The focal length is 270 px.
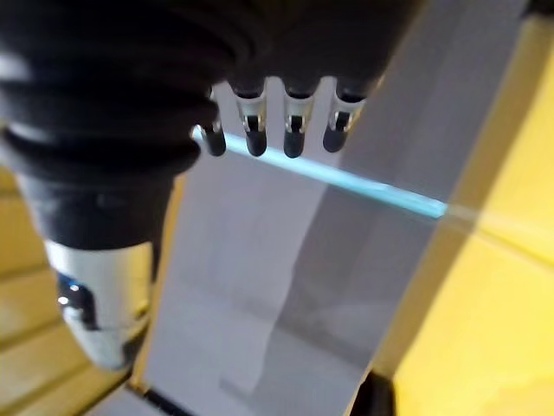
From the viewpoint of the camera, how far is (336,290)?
78.5 centimetres

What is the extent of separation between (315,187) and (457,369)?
1.707 ft

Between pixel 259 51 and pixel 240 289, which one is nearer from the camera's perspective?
pixel 259 51

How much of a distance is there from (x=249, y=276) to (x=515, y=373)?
698 millimetres

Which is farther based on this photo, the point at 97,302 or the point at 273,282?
the point at 273,282

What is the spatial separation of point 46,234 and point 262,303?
2.747 feet

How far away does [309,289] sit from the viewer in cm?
80.7

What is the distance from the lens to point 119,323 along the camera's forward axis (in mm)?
83

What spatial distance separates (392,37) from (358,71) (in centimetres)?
1.3

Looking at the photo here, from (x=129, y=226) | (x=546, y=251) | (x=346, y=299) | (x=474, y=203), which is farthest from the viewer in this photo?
(x=346, y=299)

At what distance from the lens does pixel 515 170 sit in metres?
0.324

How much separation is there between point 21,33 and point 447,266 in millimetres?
471

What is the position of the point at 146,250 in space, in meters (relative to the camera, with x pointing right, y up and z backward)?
(-0.033, -0.008, -0.077)

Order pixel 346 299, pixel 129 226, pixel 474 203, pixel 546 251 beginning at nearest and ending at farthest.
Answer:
pixel 129 226 < pixel 546 251 < pixel 474 203 < pixel 346 299

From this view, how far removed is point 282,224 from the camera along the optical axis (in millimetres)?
791

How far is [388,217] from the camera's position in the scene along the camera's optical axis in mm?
711

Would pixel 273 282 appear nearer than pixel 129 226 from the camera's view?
No

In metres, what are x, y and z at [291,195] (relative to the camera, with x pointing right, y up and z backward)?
(0.077, 0.072, -0.765)

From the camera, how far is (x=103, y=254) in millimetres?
68

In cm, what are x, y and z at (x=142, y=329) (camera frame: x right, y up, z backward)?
(-4.3, -3.8, -9.6)

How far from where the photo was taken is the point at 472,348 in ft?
0.902

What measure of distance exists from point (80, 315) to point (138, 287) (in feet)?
0.059

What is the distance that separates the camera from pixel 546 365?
0.183 metres
